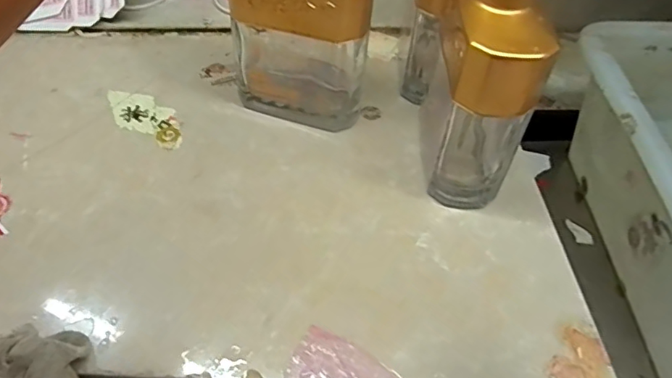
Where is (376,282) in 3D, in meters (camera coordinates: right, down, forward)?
(0.025, 0.062, 0.354)

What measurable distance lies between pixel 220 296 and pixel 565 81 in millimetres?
579

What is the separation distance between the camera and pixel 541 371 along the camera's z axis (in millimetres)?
321

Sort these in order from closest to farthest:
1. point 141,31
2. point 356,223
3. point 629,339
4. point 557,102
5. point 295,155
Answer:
1. point 356,223
2. point 295,155
3. point 629,339
4. point 141,31
5. point 557,102

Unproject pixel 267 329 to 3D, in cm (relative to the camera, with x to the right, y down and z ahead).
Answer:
(-4.4, 8.8, 32.4)

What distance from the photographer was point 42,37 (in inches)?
20.78

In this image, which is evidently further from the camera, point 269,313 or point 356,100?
point 356,100

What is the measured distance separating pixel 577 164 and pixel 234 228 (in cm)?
40.0

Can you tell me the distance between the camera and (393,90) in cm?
48.5

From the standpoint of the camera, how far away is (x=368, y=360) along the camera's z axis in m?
0.317

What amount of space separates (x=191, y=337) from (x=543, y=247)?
0.245 m

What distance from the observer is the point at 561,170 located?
62.0 cm

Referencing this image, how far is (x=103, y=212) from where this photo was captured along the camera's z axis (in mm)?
374

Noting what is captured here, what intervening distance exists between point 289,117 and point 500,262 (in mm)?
210

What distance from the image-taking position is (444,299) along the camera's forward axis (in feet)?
1.147

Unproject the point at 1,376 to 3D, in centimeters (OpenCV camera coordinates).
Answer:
(-18.0, 10.1, 25.9)

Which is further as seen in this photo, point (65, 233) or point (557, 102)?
point (557, 102)

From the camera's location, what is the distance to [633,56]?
0.550 metres

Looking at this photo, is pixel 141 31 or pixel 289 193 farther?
pixel 141 31

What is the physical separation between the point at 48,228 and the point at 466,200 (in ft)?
1.037

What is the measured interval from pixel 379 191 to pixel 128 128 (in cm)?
23.0

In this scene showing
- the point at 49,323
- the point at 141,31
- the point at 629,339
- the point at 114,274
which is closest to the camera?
the point at 49,323

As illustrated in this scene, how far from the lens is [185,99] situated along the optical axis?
469mm
